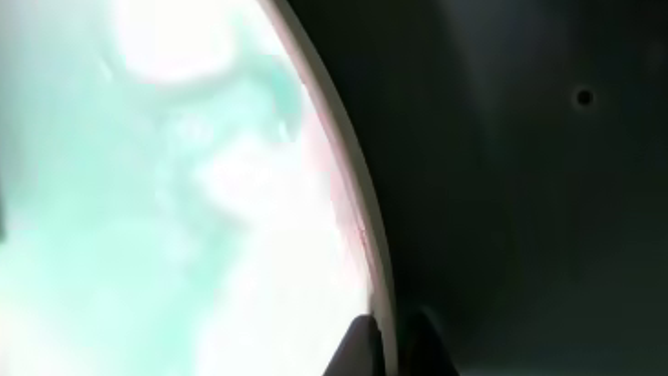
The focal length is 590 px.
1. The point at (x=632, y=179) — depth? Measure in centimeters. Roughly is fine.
8
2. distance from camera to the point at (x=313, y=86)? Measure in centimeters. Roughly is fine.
9
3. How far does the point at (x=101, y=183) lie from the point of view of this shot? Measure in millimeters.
120
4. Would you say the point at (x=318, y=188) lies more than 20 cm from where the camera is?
no
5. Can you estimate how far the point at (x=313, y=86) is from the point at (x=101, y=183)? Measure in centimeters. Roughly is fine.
5
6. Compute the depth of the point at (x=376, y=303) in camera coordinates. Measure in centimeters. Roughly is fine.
9
